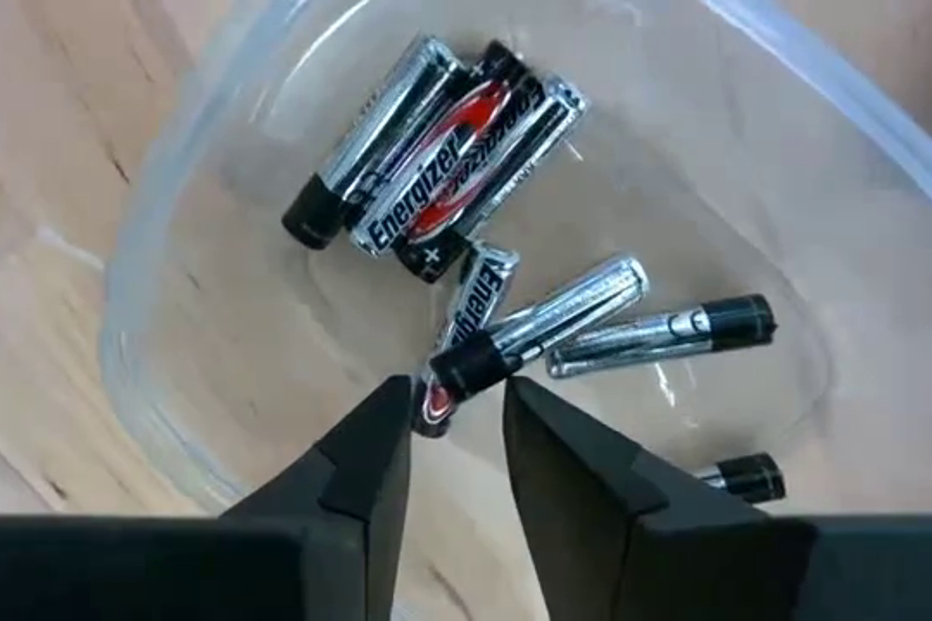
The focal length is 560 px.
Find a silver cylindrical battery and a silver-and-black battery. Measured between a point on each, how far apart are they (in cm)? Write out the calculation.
Silver cylindrical battery: at (418, 94), depth ~ 10.0 cm
Silver-and-black battery: at (492, 354), depth ~ 11.1 cm
Offset across the image ~ 5.0 cm
Depth offset = 11.1 - 10.0 = 1.1 cm
Total distance = sqrt(offset across the image**2 + depth offset**2) = sqrt(5.0**2 + 1.1**2) = 5.1 cm
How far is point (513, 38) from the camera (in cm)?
9.9
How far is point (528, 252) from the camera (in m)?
0.114
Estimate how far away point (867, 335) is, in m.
0.115
